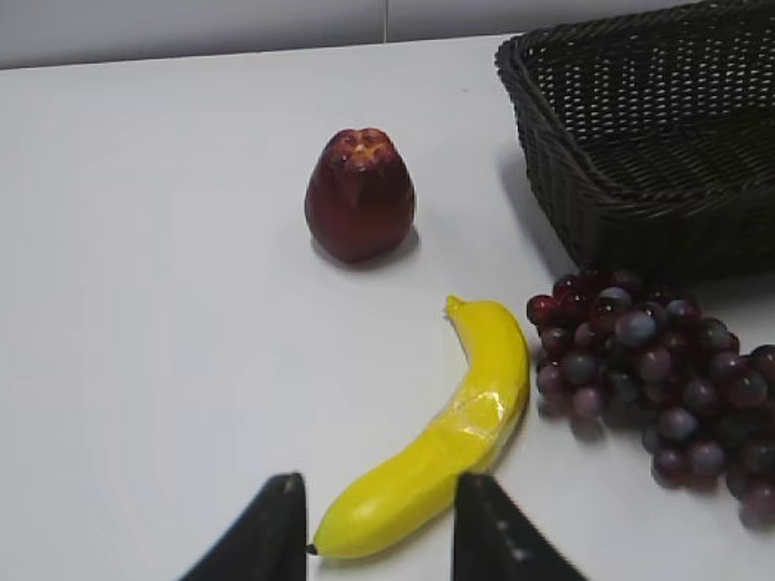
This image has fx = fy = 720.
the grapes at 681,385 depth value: 0.36 m
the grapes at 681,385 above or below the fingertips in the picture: Above
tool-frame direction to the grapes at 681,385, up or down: Down
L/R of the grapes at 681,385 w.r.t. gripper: Right
